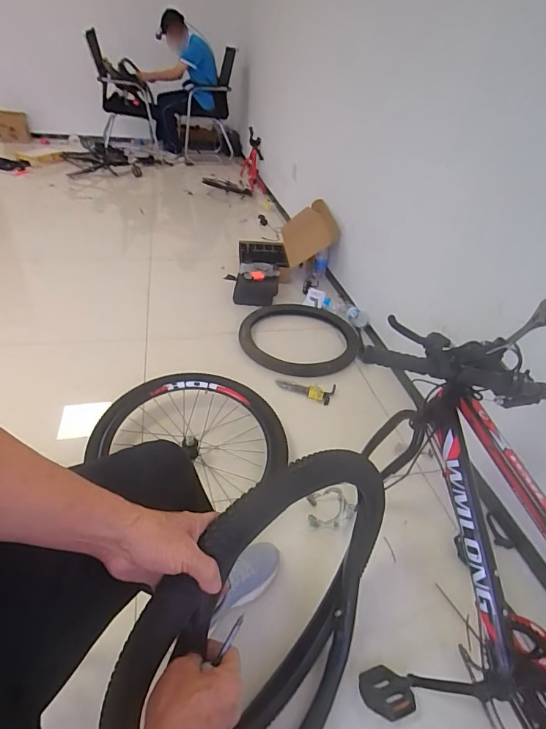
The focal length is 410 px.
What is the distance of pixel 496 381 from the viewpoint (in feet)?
2.197

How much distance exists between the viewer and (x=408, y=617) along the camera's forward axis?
0.847m

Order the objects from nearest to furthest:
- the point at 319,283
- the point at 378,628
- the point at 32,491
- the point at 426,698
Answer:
the point at 32,491, the point at 426,698, the point at 378,628, the point at 319,283

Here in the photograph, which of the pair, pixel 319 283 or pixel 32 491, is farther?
pixel 319 283

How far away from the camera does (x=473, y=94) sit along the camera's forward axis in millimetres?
1053

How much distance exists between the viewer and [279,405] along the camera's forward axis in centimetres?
138.5

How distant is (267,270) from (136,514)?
5.012 ft

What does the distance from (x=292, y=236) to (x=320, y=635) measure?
187.5cm

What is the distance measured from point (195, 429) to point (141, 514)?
2.333ft

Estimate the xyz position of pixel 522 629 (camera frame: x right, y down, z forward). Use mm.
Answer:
(431, 457, 693)

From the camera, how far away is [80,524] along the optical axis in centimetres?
37.5

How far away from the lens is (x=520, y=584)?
939 millimetres

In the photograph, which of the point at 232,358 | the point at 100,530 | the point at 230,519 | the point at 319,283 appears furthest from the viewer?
the point at 319,283

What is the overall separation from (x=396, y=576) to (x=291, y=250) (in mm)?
1691

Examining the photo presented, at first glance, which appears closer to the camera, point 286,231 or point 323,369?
point 323,369

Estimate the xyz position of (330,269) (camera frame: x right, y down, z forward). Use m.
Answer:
(0.287, -0.470, 2.026)

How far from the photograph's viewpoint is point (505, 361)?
70.5 centimetres

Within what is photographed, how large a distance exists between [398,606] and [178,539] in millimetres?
675

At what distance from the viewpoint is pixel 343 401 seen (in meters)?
1.366

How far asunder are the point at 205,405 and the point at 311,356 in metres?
0.444

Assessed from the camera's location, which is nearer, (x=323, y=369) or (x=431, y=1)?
(x=431, y=1)

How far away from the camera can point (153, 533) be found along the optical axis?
0.400m

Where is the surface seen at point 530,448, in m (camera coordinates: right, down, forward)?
(0.603, 0.196, 0.945)
